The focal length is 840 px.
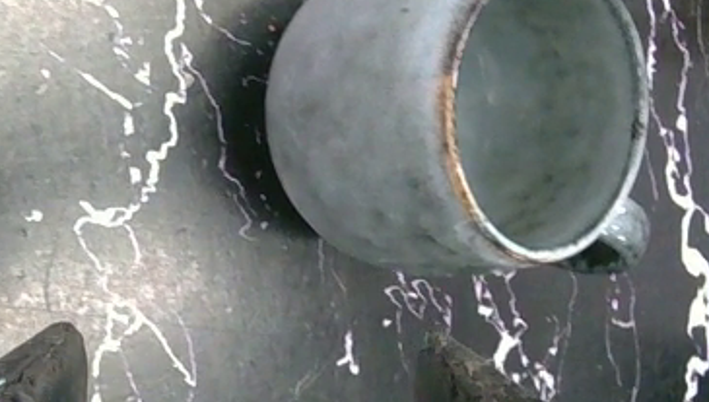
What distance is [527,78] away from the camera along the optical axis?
10.33 inches

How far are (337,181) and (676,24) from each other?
9.81 inches

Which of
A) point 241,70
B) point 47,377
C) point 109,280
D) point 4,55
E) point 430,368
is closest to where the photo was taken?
point 47,377

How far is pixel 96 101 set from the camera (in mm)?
236

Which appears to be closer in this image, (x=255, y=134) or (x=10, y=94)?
(x=10, y=94)

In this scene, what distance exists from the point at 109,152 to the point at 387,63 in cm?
8.7

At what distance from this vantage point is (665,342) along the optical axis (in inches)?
16.72

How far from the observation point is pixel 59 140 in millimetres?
230

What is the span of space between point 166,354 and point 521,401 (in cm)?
16.8

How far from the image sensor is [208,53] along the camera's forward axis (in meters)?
0.26

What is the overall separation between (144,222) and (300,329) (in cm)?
7.0

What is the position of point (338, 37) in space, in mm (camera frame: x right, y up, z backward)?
(-5, 43, -224)

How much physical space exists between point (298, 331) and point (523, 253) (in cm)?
9.6

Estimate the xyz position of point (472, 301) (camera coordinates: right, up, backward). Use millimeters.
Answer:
(46, -40, -338)

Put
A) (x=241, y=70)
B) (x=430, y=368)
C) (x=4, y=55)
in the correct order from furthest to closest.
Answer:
(x=241, y=70) > (x=4, y=55) > (x=430, y=368)

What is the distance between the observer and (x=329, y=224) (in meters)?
0.24

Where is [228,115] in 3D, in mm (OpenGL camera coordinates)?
(-40, 27, -264)

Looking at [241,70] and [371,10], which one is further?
[241,70]

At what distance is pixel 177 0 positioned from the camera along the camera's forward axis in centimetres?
25.0

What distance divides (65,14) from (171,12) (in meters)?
0.03

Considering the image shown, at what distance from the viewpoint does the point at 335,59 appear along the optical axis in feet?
0.73

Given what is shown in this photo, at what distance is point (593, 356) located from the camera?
390 mm

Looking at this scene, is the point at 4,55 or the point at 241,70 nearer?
the point at 4,55
